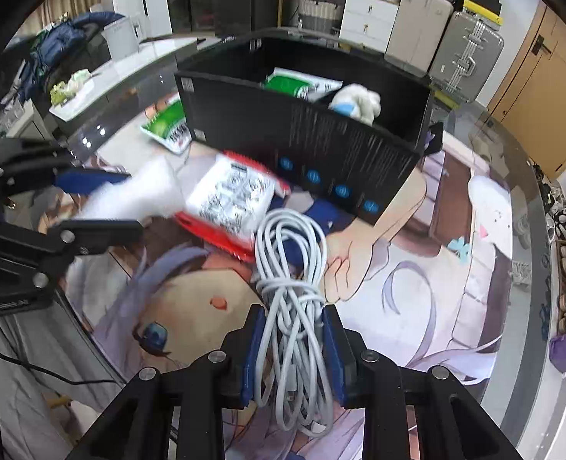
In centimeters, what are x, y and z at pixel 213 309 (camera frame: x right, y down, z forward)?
(-4.2, 4.6, 13.0)

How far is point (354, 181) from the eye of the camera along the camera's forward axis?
0.138 metres

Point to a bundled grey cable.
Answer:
(292, 280)

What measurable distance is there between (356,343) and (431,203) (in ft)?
0.499

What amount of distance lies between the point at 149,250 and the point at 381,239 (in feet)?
0.536

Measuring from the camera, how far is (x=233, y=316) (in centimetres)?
12.9

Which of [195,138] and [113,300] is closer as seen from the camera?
[113,300]

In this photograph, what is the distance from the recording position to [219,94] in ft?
0.448

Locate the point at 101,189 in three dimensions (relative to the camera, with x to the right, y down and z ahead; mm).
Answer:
(-120, -30, 120)

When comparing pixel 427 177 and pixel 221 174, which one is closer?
pixel 221 174

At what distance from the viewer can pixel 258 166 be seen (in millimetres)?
155

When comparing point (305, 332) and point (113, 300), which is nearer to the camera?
point (305, 332)

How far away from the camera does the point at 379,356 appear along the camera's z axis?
0.072 metres

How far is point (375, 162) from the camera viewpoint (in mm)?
118

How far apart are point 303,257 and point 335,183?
2.10 inches

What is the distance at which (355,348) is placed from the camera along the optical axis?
3.17 inches

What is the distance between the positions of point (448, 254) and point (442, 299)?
38mm

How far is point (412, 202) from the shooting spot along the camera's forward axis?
17.5 cm
